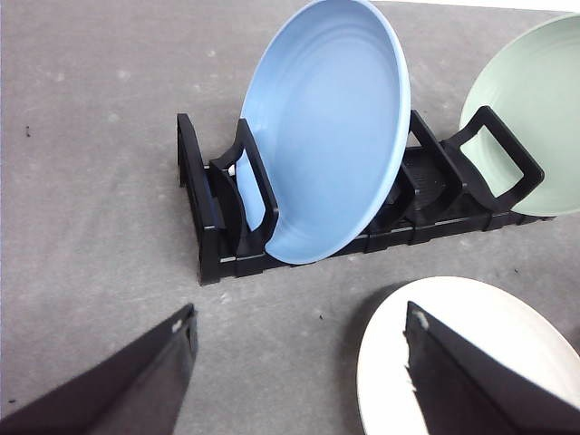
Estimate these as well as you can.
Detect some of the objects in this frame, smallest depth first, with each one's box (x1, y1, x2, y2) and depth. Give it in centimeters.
1. blue plate: [236, 0, 410, 264], 33.6 cm
2. white plate: [357, 276, 580, 435], 36.6 cm
3. black dish rack: [177, 106, 553, 285], 42.1 cm
4. light green plate: [460, 14, 580, 217], 44.5 cm

